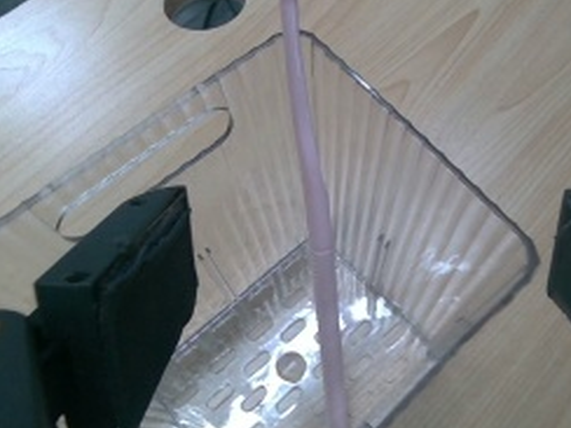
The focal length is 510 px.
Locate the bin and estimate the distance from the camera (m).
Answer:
(431, 181), 0.133 m

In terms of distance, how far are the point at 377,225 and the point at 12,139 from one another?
205mm

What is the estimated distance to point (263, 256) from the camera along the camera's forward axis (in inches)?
8.80

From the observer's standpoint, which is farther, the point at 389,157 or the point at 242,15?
the point at 242,15

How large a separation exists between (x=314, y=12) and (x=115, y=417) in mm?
273

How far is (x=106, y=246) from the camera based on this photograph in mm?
85

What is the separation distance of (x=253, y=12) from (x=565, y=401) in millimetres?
261

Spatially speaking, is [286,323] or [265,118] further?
[286,323]

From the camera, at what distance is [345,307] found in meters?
0.220

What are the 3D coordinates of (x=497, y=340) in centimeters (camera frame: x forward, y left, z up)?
(20.6, -9.0, -5.4)

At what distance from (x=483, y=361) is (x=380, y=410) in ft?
0.158

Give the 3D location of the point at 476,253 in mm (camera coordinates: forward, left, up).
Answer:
(135, -53, -11)

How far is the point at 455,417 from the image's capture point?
0.638 feet

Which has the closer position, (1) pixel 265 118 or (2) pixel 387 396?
(1) pixel 265 118

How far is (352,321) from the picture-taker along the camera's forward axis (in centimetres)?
21.7

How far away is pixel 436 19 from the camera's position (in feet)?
0.959

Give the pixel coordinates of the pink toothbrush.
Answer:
[314, 202]

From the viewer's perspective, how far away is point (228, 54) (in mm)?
295

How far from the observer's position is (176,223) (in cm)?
10.0
